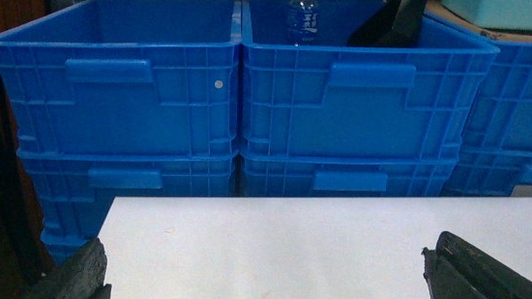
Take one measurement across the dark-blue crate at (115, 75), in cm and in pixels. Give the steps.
Real size ≈ 29.1 cm
Edges: (1, 74), (236, 78)
Size in the image = √((236 - 1)² + (78 - 74)²) = 235 px
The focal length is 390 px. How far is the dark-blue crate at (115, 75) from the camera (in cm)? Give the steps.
Depth = focal length × real size / size in the image = 390 × 29.1 / 235 = 48.3 cm
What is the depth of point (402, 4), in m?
0.650
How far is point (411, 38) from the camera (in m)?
0.647
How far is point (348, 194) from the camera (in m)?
0.574
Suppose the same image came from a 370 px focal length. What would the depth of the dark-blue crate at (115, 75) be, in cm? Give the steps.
Depth = focal length × real size / size in the image = 370 × 29.1 / 235 = 45.8 cm
